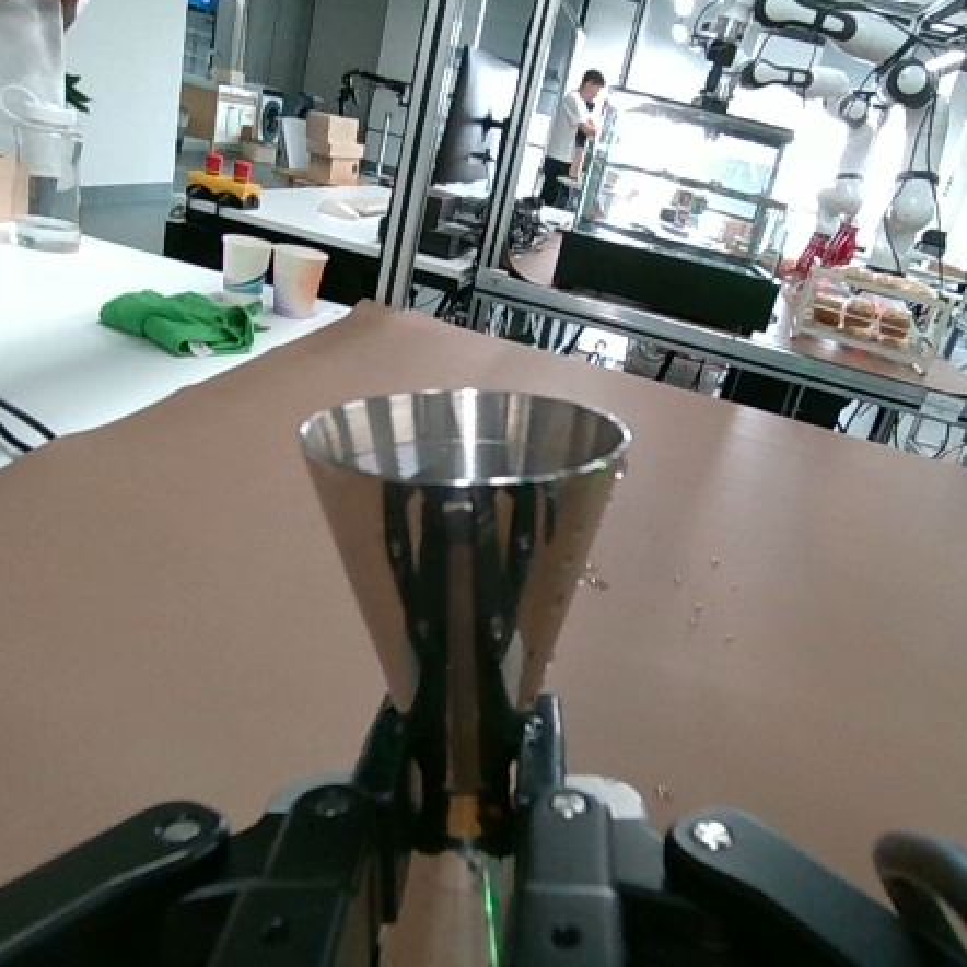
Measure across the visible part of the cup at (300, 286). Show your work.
Physical size ≈ 9.6 cm
Edge pixels: (300, 246), (300, 316)
Size in the image = 316 − 246 = 70 px
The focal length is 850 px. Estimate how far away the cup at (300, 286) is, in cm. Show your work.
Distance = focal length × physical size ÷ size in the image = 850 × 9.6 ÷ 70 = 116.6 cm
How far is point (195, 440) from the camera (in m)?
0.710
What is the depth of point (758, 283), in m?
1.822
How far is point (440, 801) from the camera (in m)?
0.133
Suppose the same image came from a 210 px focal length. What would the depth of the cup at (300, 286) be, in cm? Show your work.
Distance = focal length × physical size ÷ size in the image = 210 × 9.6 ÷ 70 = 28.8 cm
